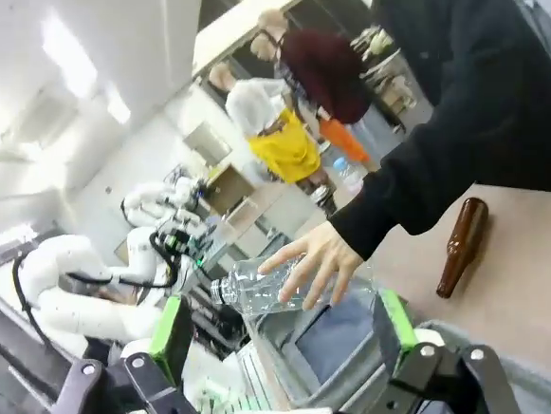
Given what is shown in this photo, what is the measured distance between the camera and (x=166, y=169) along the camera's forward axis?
18.298 feet

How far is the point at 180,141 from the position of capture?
5.616m

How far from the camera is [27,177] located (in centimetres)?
312.3

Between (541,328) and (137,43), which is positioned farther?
(137,43)

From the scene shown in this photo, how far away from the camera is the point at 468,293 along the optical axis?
462mm

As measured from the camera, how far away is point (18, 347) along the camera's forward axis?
2.731 metres

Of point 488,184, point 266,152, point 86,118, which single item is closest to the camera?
point 488,184

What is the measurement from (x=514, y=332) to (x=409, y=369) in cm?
39.9

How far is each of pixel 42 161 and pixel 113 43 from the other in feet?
5.142

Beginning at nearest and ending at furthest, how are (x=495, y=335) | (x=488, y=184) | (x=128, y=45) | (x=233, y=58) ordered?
(x=495, y=335) < (x=488, y=184) < (x=128, y=45) < (x=233, y=58)

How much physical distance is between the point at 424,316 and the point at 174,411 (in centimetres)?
51.8

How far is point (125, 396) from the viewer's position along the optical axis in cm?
8.9

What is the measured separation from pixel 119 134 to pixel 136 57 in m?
1.729

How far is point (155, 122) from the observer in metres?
5.496

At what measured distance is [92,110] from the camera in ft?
11.089

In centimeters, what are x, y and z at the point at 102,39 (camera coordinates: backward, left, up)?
(-245.8, 147.5, 144.0)

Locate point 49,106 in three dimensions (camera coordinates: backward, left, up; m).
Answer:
(-2.551, 2.030, 0.908)

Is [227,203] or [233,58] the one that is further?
[233,58]

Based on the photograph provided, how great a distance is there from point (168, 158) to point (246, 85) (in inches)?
140.59

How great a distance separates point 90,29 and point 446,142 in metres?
2.800

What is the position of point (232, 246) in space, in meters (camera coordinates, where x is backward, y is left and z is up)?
(-2.326, 0.291, -0.268)

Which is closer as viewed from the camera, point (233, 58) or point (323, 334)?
point (323, 334)

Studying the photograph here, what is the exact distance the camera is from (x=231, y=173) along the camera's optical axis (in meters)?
2.622
